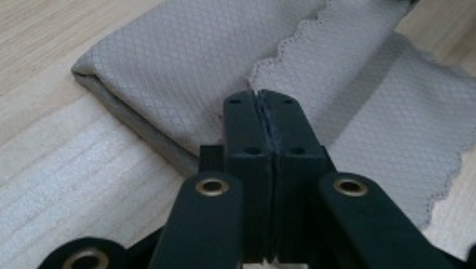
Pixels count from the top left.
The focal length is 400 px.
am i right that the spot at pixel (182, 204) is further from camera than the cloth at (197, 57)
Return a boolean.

false

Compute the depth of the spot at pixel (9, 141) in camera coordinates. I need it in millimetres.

133 millimetres

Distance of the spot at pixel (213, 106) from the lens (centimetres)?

12.2 centimetres

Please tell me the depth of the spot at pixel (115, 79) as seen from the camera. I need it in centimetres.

13.1 centimetres

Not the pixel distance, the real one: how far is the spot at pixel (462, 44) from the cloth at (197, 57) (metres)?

0.139 metres

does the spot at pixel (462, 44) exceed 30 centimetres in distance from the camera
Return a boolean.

false

